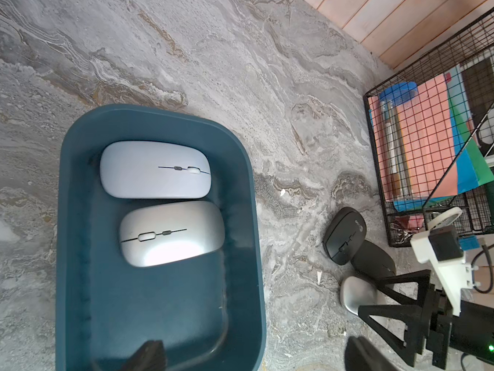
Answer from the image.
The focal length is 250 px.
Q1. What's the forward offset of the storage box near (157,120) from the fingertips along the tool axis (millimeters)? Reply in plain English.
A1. The along-axis distance from the fingertips to the storage box near (157,120) works out to 183 millimeters.

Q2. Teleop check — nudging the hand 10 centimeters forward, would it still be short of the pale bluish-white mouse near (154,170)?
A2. yes

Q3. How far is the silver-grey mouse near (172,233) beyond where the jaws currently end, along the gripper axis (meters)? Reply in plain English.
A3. Along the gripper's pointing direction, the silver-grey mouse near (172,233) lies ahead of the fingertips by 0.151 meters.

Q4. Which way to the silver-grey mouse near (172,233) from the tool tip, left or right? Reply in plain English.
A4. In this image, the silver-grey mouse near (172,233) sits on the gripper's left.

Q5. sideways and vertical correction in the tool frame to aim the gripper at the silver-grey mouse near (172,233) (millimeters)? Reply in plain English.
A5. The sideways and vertical offset from the gripper's axis to the silver-grey mouse near (172,233) is 84 millimeters left and 48 millimeters down.

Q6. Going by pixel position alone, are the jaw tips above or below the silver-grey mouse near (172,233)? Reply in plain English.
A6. In the image, the jaw tips are below the silver-grey mouse near (172,233).

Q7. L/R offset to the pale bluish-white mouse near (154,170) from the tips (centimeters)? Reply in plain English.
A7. Seen from the wrist camera, the pale bluish-white mouse near (154,170) is offset from the fingertips by 10.3 centimeters left.

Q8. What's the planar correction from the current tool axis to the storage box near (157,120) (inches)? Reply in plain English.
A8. The in-plane displacement from the gripper axis to the storage box near (157,120) amounts to 3.7 inches left and 2.0 inches up.

